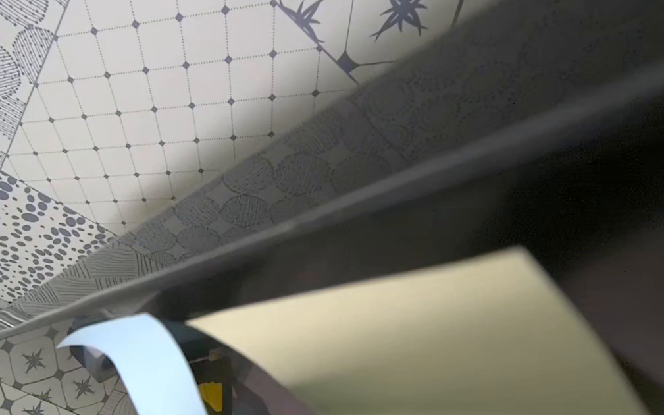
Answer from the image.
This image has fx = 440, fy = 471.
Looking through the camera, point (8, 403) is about 0.741 m away.
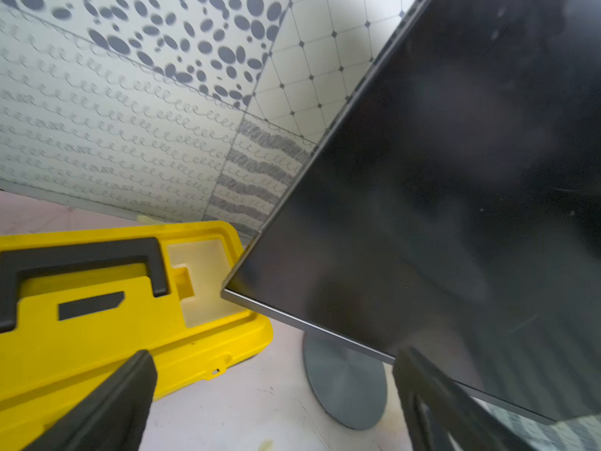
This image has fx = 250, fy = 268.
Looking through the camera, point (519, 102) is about 0.151 m away.
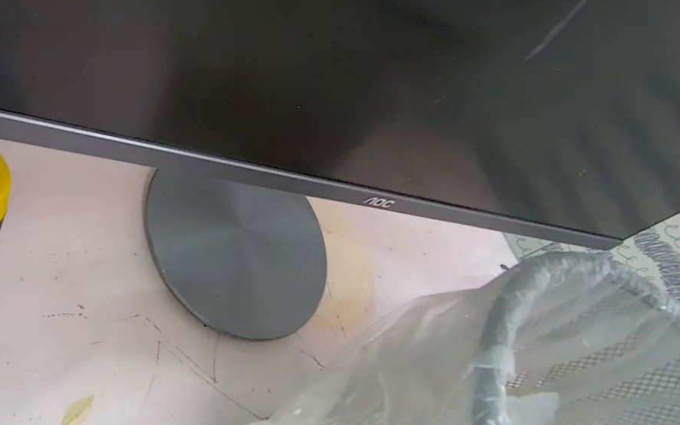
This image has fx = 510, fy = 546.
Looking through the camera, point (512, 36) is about 0.256 m away.
